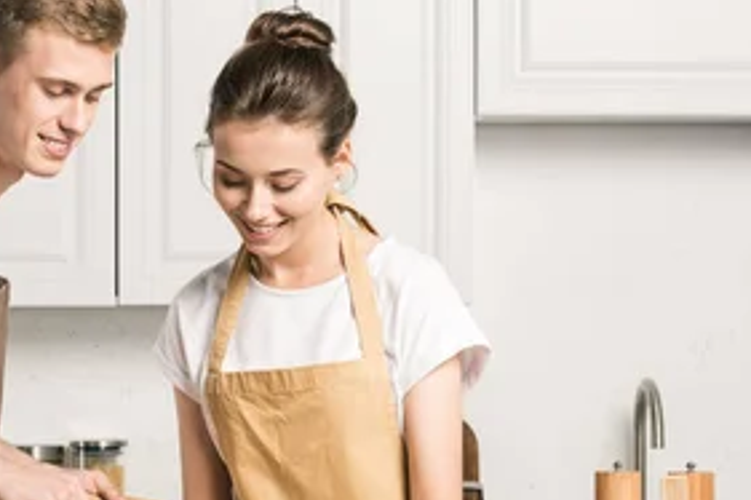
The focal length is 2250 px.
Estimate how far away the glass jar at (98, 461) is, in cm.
465.6
